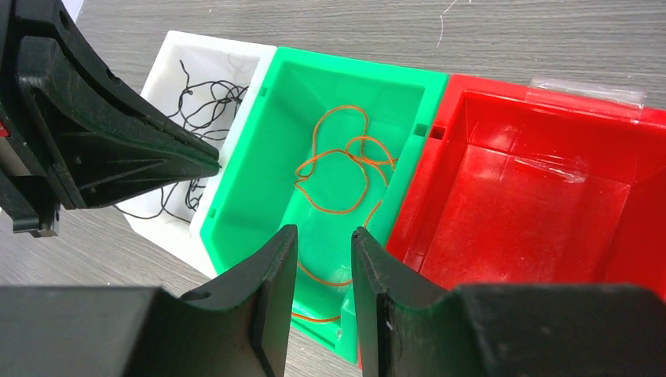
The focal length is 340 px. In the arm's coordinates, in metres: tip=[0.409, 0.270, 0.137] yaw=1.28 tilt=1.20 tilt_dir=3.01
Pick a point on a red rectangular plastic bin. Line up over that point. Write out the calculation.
Red rectangular plastic bin: at (535, 203)
Where the gripper would land: (385, 259)
Error right in the image: about 0.103 m
Error up in the image: about 0.031 m
Image right, in the arm's axes = (cos(yaw), sin(yaw)) = (cos(1.28), sin(1.28)) = (0.287, 0.958)
Image up, in the arm's axes = (-sin(yaw), cos(yaw)) = (-0.958, 0.287)
Move = error right * image right + error up * image up = 0.103 * (0.287, 0.958) + 0.031 * (-0.958, 0.287) = (0.000, 0.108) m
New position = tip + move = (0.409, 0.270) + (0.000, 0.108) = (0.409, 0.378) m
Distance to move = sqrt(0.000^2 + 0.108^2) = 0.108 m
Lined up before the move (within 0.02 m)? 0.108 >= 0.02, so no
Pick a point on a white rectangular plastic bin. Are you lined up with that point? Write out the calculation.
White rectangular plastic bin: at (218, 59)
Where the gripper would land: (385, 259)
Error right in the image: about -0.111 m
Error up in the image: about 0.158 m
Image right, in the arm's axes = (cos(yaw), sin(yaw)) = (cos(1.28), sin(1.28)) = (0.287, 0.958)
Image up, in the arm's axes = (-sin(yaw), cos(yaw)) = (-0.958, 0.287)
Move = error right * image right + error up * image up = -0.111 * (0.287, 0.958) + 0.158 * (-0.958, 0.287) = (-0.183, -0.061) m
New position = tip + move = (0.409, 0.270) + (-0.183, -0.061) = (0.226, 0.209) m
Distance to move = sqrt((-0.183)^2 + (-0.061)^2) = 0.193 m
Lined up (within 0.02 m)? 0.193 >= 0.02, so no
